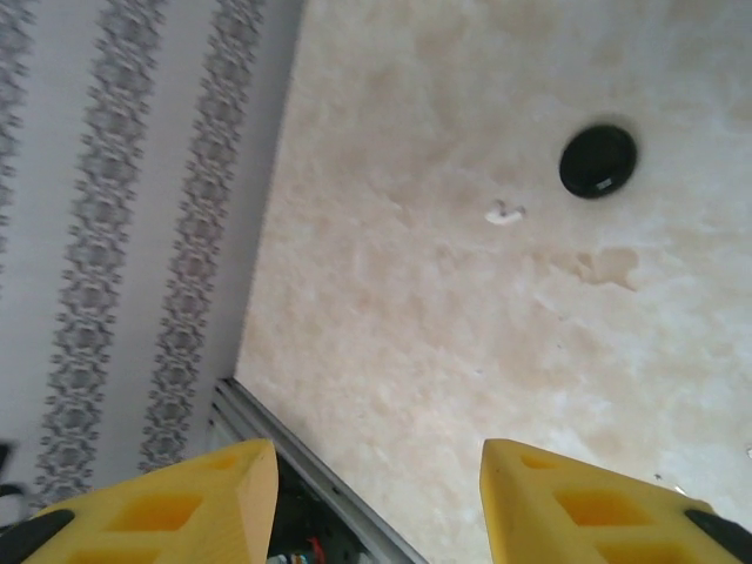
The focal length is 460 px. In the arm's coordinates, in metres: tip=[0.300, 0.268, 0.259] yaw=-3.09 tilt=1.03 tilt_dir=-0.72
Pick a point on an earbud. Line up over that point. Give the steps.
Earbud: at (505, 214)
Going straight down, the gripper lands at: (728, 404)
Offset right in the picture ≈ -0.130 m
Offset up in the picture ≈ 0.144 m
Picture right, in the arm's axes = (cos(yaw), sin(yaw)) = (cos(-3.09), sin(-3.09)) = (-0.999, -0.052)
Picture up, in the arm's axes = (-sin(yaw), cos(yaw)) = (0.052, -0.999)
Move = offset right × picture right + offset up × picture up = -0.130 × (-0.999, -0.052) + 0.144 × (0.052, -0.999) = (0.137, -0.137) m
Goal = tip + move = (0.300, 0.268) + (0.137, -0.137) = (0.437, 0.131) m
Distance to move = √(0.137² + (-0.137)²) = 0.194 m
Lined up before moving (within 0.02 m)? 0.194 ≥ 0.02, so no
